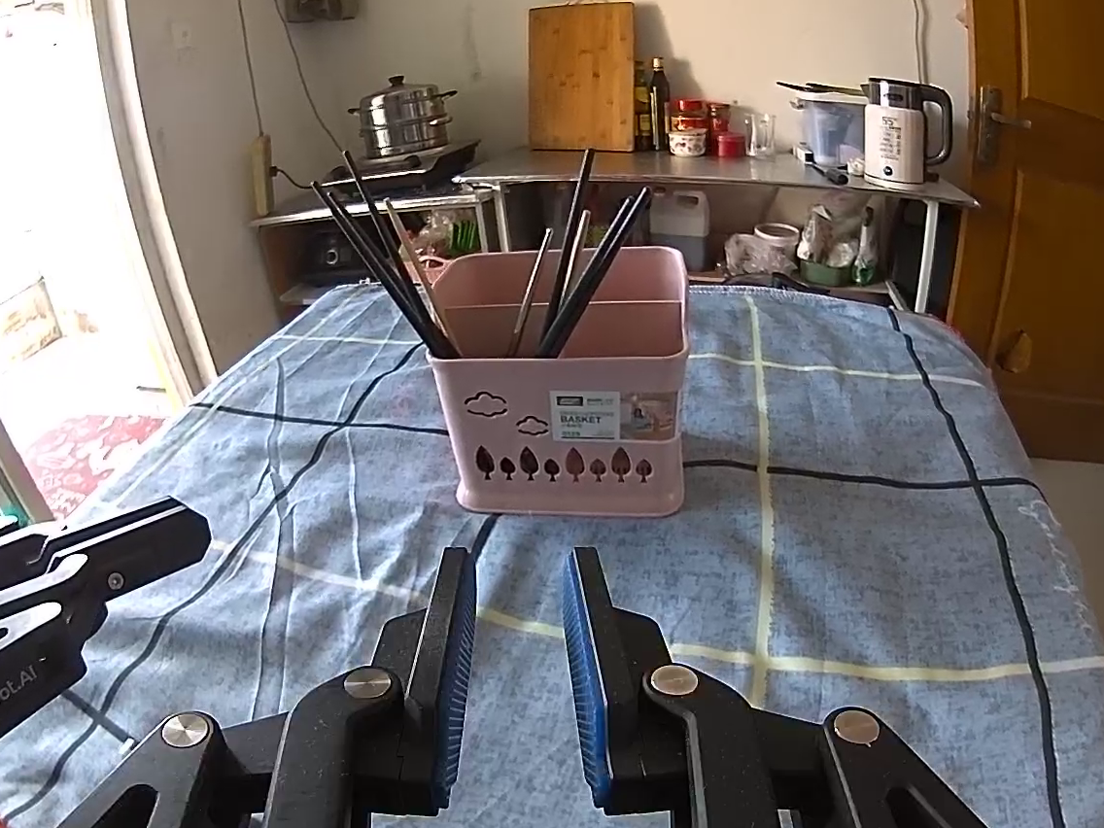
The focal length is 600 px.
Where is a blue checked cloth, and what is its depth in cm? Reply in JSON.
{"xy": [866, 543], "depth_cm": 30.4}
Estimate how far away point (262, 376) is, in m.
0.579
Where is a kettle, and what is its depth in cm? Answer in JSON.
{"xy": [898, 156], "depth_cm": 96.4}
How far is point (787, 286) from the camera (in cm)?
127.7
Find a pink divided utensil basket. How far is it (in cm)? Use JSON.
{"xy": [574, 433], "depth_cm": 34.3}
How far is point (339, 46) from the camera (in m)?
1.627
